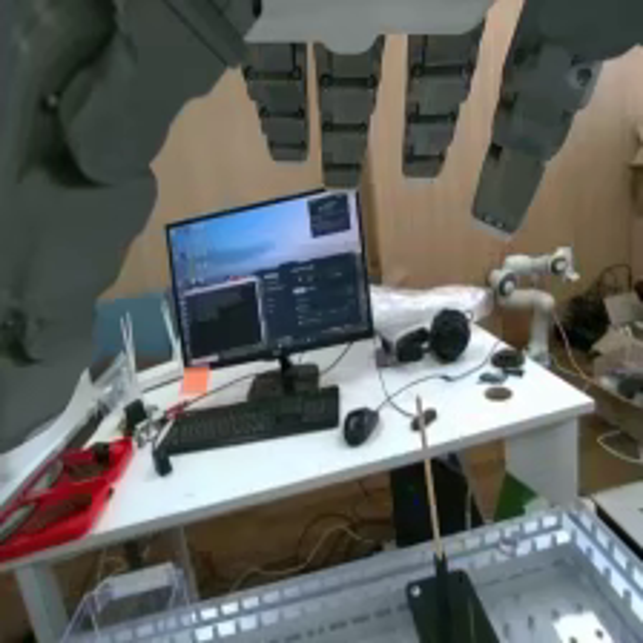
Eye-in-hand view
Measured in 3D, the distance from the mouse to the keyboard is 11 inches.
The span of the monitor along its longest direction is 21 inches.
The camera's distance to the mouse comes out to 32 inches.
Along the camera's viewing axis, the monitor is 43 inches out.
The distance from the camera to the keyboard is 38 inches.
